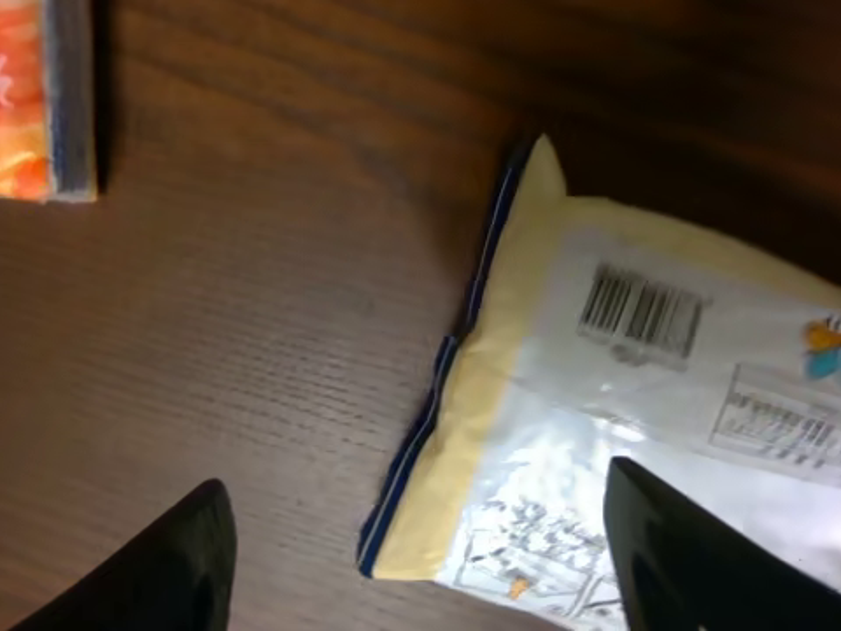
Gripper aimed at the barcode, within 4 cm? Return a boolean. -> false
